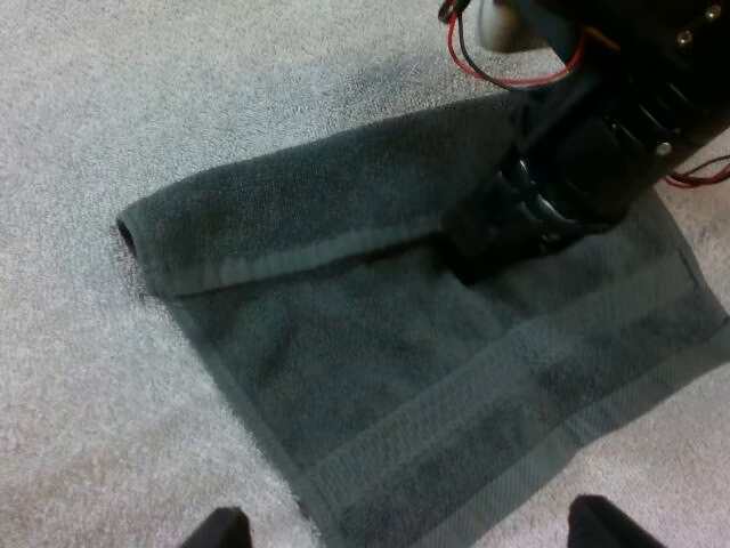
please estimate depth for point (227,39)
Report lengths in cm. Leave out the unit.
31.1
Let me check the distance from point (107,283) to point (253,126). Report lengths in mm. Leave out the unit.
92
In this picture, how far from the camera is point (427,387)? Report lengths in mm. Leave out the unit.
301
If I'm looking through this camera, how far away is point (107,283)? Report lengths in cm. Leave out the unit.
26.9
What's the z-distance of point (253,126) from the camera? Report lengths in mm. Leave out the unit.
304
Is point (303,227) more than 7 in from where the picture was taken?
yep
